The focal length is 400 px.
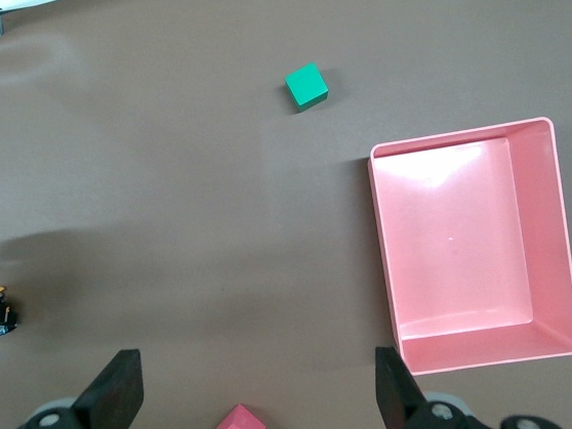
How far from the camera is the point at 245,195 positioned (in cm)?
64.6

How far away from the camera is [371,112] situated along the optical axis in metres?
0.626

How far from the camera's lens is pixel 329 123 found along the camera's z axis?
631 millimetres

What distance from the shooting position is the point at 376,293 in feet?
2.101

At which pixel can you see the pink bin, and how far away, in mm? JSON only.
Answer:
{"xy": [560, 228], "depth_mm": 537}

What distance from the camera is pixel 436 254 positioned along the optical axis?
0.629 metres

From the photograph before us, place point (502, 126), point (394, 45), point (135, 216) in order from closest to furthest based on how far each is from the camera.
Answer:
1. point (502, 126)
2. point (394, 45)
3. point (135, 216)

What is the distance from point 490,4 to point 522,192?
0.295 m

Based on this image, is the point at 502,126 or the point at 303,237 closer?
the point at 502,126

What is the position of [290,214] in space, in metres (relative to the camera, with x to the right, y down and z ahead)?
(0.007, 0.000, 0.643)

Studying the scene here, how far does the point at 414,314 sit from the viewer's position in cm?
63.7

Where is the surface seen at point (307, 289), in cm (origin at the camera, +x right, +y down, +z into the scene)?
(3.4, 12.1, 64.7)

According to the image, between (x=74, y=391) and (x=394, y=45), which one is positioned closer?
(x=394, y=45)

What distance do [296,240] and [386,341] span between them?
0.220 metres

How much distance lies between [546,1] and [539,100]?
15.0 centimetres

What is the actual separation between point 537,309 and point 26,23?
949 millimetres

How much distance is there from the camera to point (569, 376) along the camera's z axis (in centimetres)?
62.7

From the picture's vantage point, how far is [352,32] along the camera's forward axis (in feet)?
2.032
